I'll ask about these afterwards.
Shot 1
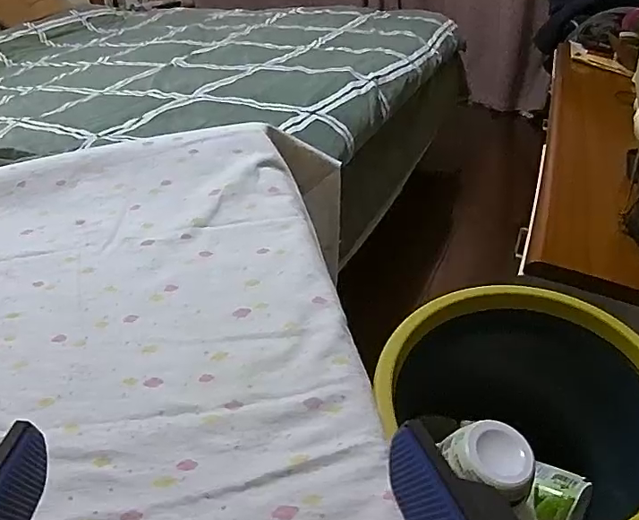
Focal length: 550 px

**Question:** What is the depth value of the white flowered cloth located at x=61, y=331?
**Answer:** about 32.4 centimetres

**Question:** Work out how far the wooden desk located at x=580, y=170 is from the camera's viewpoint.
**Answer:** about 93.6 centimetres

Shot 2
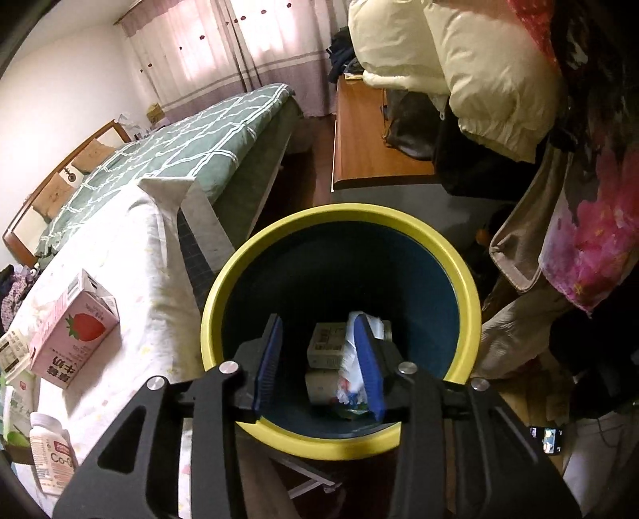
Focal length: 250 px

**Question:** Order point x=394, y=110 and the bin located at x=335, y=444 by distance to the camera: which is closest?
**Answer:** the bin located at x=335, y=444

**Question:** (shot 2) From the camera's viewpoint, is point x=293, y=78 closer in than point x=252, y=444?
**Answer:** no

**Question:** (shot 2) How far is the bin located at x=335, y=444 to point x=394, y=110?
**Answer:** about 61.1 centimetres

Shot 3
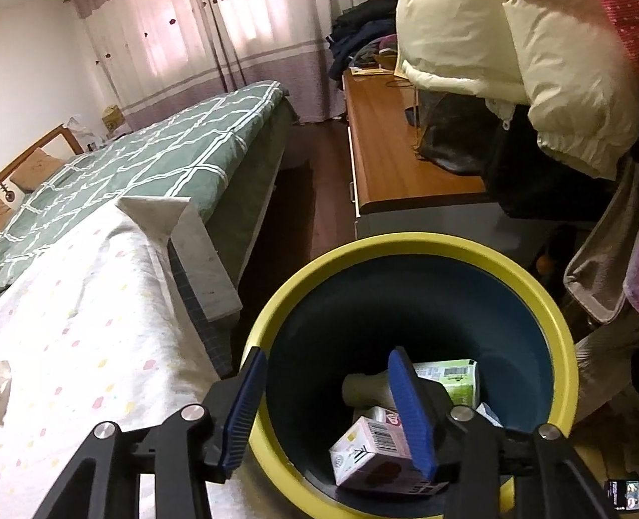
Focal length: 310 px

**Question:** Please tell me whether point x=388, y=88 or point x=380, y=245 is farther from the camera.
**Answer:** point x=388, y=88

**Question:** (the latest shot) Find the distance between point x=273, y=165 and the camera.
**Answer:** about 147.6 centimetres

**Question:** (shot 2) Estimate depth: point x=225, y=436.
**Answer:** about 4.8 centimetres

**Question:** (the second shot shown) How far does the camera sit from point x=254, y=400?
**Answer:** about 6.5 centimetres

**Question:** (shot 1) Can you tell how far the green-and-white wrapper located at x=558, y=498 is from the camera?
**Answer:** about 38.6 centimetres

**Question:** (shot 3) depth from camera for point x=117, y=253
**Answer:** about 25.1 centimetres

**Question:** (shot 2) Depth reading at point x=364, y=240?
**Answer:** about 26.3 centimetres

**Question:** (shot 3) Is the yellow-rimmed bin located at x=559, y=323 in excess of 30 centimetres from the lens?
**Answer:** no

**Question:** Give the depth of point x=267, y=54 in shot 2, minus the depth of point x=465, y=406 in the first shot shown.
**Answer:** 146.6 centimetres

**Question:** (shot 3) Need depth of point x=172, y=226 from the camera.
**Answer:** about 38.7 centimetres

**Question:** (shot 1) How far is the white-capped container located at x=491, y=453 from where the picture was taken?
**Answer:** about 34.7 centimetres

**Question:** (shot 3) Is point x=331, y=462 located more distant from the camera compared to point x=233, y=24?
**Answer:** no

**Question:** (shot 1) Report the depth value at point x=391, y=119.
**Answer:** about 142.8 centimetres

